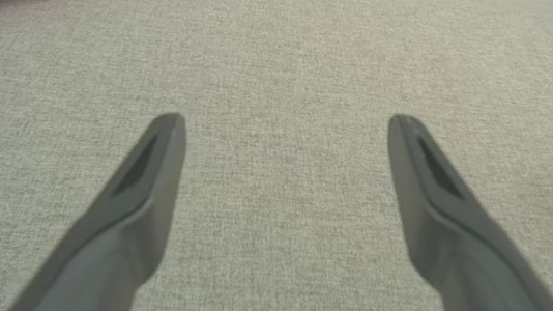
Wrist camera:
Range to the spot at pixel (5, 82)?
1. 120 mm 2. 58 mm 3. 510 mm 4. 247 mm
4
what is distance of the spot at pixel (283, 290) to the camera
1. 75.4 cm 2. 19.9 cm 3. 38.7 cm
2
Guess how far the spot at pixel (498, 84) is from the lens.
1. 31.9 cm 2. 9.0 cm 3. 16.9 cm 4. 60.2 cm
1
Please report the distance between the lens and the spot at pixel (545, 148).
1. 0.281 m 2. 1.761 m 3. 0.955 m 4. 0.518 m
1
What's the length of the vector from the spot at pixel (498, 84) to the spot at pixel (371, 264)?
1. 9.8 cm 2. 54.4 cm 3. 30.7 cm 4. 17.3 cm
4
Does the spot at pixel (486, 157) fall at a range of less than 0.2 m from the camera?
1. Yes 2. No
2
